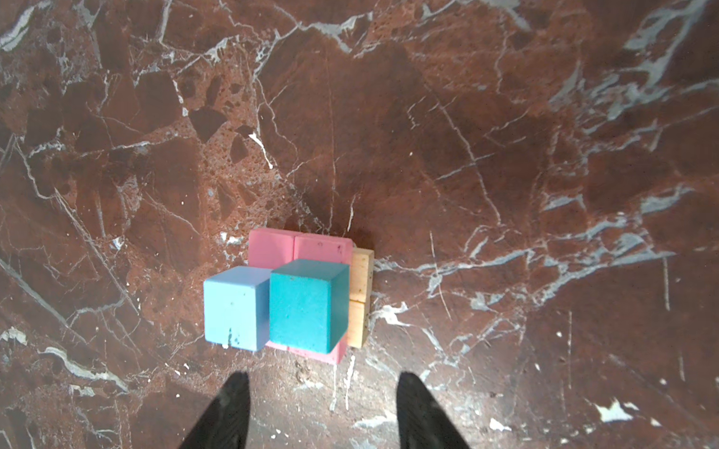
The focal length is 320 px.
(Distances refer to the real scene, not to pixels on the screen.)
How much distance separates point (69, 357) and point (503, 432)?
354 millimetres

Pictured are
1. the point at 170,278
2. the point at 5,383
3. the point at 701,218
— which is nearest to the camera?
the point at 701,218

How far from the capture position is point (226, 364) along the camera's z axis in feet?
0.742

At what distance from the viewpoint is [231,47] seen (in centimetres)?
20.0

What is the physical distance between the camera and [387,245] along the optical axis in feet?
0.616

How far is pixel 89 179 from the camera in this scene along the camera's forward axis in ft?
0.810

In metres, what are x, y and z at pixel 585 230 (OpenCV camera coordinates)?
(0.103, 0.002, 0.164)

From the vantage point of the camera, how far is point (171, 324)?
23.7 centimetres

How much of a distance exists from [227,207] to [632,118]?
22.0 cm

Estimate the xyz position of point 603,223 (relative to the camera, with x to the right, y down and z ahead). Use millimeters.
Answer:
(109, -1, 162)

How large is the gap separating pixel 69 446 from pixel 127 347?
0.136m

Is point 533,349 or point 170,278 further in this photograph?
point 170,278

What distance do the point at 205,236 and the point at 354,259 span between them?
11.6cm

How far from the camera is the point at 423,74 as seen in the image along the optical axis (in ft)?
0.569

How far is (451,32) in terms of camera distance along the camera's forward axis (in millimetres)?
168

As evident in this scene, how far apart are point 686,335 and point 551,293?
0.050 m

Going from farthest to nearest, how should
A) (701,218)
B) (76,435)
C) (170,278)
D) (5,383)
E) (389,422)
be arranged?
(5,383) → (76,435) → (170,278) → (389,422) → (701,218)

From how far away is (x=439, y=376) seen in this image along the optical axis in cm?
18.8

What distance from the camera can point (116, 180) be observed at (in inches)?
9.41

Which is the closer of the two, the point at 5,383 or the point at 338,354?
the point at 338,354

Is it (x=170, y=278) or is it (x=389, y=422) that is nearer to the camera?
(x=389, y=422)

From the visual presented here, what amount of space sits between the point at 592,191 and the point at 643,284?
0.043m

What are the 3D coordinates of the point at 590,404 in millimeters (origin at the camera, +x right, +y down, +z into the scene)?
(106, 78, 171)
